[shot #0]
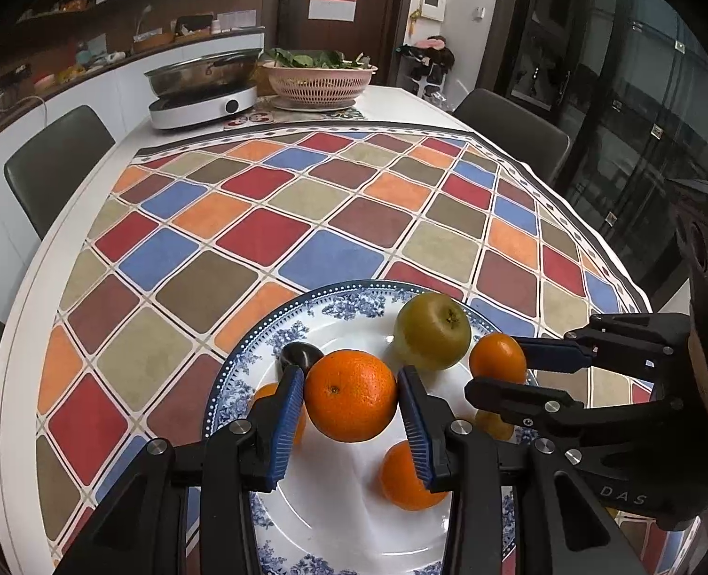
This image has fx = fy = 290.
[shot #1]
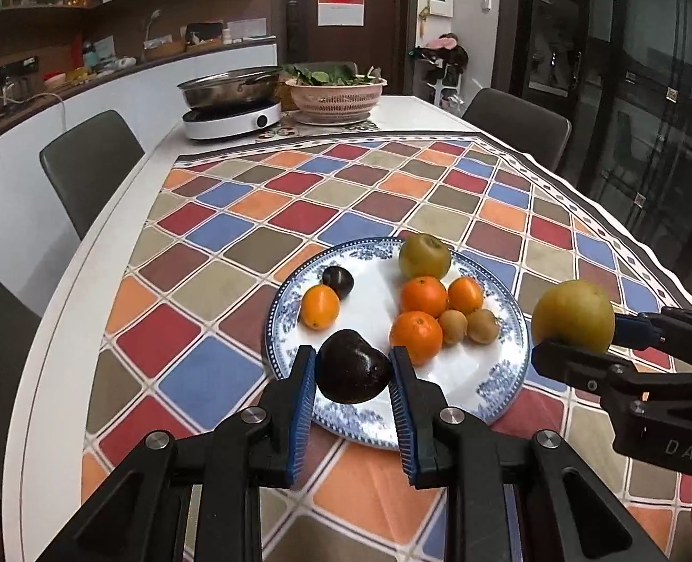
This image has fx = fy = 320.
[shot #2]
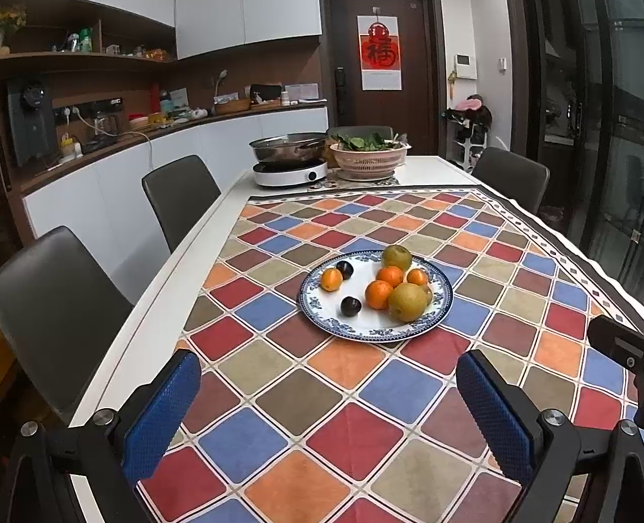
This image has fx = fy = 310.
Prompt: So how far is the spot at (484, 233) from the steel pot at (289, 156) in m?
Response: Somewhere around 0.605m.

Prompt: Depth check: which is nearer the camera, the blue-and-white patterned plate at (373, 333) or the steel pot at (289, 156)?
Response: The blue-and-white patterned plate, it seems.

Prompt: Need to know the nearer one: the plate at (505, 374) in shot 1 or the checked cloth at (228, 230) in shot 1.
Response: The plate sits closer.

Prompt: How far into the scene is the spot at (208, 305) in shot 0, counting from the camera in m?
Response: 0.200m, roughly.

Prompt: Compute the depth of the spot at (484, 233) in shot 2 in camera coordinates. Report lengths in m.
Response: That's 0.596m.

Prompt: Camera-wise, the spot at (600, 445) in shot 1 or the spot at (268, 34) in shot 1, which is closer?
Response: Closer: the spot at (600, 445) in shot 1

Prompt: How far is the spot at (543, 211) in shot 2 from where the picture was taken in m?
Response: Estimated at 1.850m.

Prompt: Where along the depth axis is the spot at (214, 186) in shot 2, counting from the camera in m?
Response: 1.144m or so.

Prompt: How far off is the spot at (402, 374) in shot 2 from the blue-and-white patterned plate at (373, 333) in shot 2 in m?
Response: I get 0.065m.

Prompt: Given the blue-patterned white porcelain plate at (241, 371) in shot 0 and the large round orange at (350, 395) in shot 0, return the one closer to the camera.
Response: The nearer one is the large round orange.

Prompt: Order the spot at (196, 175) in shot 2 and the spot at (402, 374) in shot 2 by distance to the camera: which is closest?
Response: Going with the spot at (402, 374) in shot 2.

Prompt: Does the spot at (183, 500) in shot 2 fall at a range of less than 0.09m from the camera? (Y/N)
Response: N

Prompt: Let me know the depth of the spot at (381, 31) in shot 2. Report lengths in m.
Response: It's roughly 1.990m from the lens.

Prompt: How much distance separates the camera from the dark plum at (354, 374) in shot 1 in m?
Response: I'd estimate 0.108m.

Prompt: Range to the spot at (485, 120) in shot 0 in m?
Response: About 0.620m from the camera.

